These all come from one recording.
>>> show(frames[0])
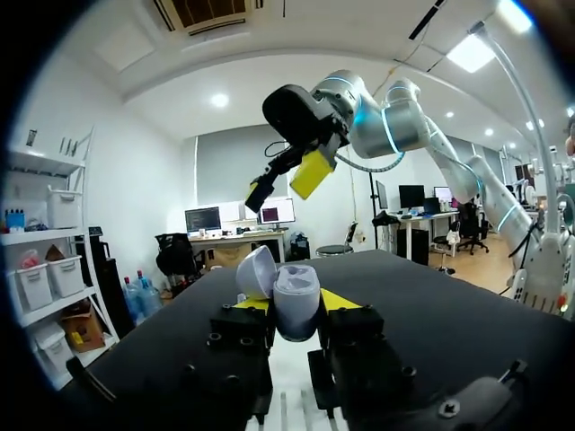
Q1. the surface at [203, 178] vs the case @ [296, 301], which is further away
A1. the surface at [203, 178]

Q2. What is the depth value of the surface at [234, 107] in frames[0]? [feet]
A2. roughly 7.1 feet

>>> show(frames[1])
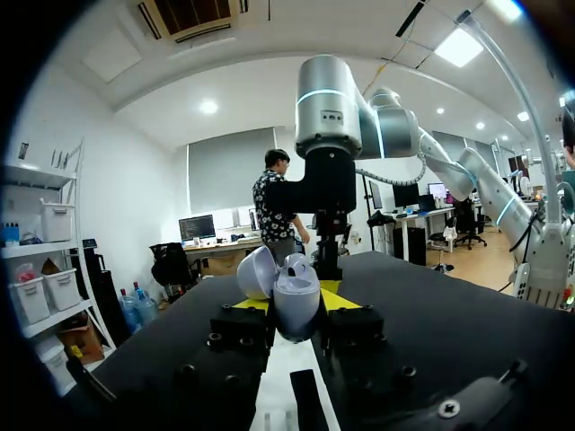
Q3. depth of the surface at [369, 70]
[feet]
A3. roughly 5.0 feet

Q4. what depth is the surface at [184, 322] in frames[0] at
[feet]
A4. roughly 0.9 feet

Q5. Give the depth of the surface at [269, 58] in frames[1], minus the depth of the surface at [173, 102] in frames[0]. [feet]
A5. -1.1 feet

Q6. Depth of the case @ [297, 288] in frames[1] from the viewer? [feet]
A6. roughly 0.3 feet

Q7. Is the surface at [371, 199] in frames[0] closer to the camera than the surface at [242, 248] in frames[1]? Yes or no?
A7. no

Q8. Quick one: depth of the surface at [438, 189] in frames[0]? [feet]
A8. roughly 9.7 feet

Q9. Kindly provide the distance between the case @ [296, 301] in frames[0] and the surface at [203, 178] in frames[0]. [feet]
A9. roughly 10.5 feet

